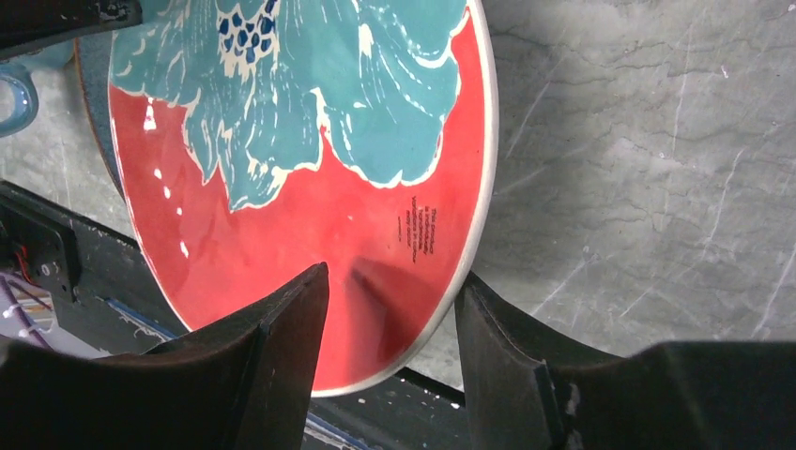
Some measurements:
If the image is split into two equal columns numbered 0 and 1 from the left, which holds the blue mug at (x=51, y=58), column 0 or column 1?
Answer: column 0
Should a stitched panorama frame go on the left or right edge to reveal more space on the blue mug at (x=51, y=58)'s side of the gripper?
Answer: left
